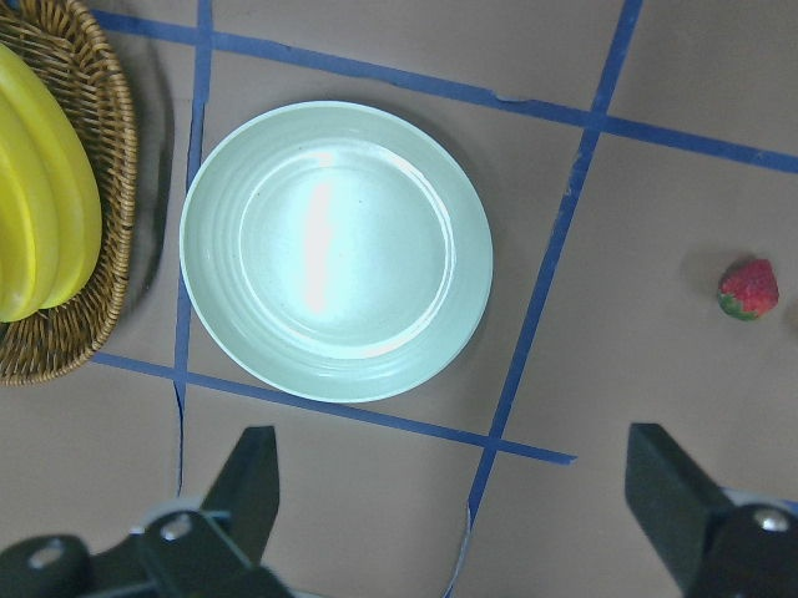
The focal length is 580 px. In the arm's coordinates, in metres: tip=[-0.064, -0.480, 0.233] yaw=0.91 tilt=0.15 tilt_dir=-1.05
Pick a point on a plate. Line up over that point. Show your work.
Plate: at (337, 249)
Going straight down, the gripper lands at: (454, 238)
Offset right in the image ≈ -0.077 m
Offset up in the image ≈ -0.009 m
Image right, in the arm's axes = (cos(yaw), sin(yaw)) = (cos(0.91), sin(0.91)) = (0.614, 0.790)
Image up, in the arm's axes = (-sin(yaw), cos(yaw)) = (-0.790, 0.614)
Move = offset right × image right + offset up × image up = -0.077 × (0.614, 0.790) + (-0.009) × (-0.790, 0.614) = (-0.040, -0.066) m
Goal = tip + move = (-0.064, -0.480) + (-0.040, -0.066) = (-0.104, -0.546) m
Length of the move = √((-0.040)² + (-0.066)²) = 0.077 m
Already lined up (within 0.02 m)? 0.077 ≥ 0.02, so no
